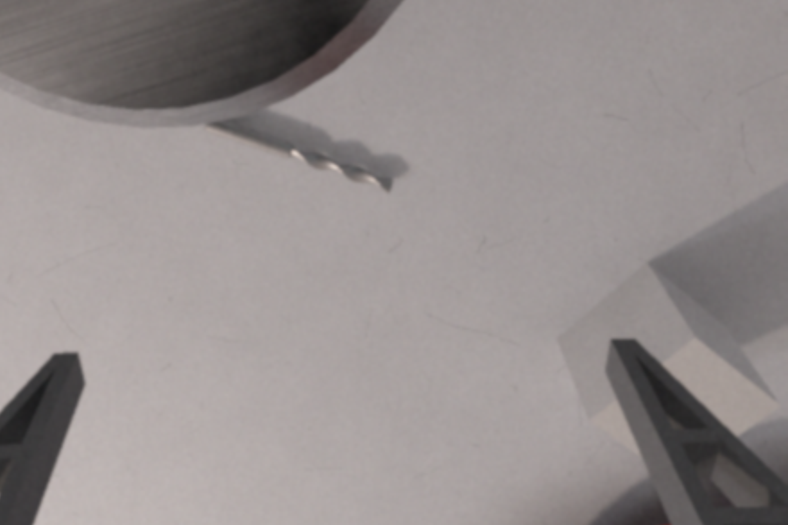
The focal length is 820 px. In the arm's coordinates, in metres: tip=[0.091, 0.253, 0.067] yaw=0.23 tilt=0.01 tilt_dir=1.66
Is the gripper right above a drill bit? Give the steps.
Drill bit: pixel (291, 151)
Where the gripper would land: (336, 124)
Offset right in the picture ~ -0.013 m
Offset up in the picture ~ -0.005 m
Picture right, in the arm's axes = (cos(yaw), sin(yaw)) = (cos(0.23), sin(0.23)) = (0.974, 0.228)
Picture up, in the arm's axes = (-sin(yaw), cos(yaw)) = (-0.228, 0.974)
Move = offset right * picture right + offset up * picture up = -0.013 * (0.974, 0.228) + (-0.005) * (-0.228, 0.974) = (-0.012, -0.008) m
Target = tip + move = (0.091, 0.253) + (-0.012, -0.008) = (0.079, 0.245) m
Length of the move = sqrt((-0.012)**2 + (-0.008)**2) = 0.014 m
Lined up (within 0.02 m)? 0.014 < 0.02, so yes
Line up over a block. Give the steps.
Block: pixel (674, 343)
Where the gripper would land: (336, 124)
Offset right in the picture ~ 0.086 m
Offset up in the picture ~ -0.050 m
Picture right, in the arm's axes = (cos(yaw), sin(yaw)) = (cos(0.23), sin(0.23)) = (0.974, 0.228)
Picture up, in the arm's axes = (-sin(yaw), cos(yaw)) = (-0.228, 0.974)
Move = offset right * picture right + offset up * picture up = 0.086 * (0.974, 0.228) + (-0.050) * (-0.228, 0.974) = (0.095, -0.029) m
Target = tip + move = (0.091, 0.253) + (0.095, -0.029) = (0.186, 0.224) m
Length of the move = sqrt(0.095**2 + (-0.029)**2) = 0.099 m
Lined up before the move (within 0.02 m)? 0.099 >= 0.02, so no
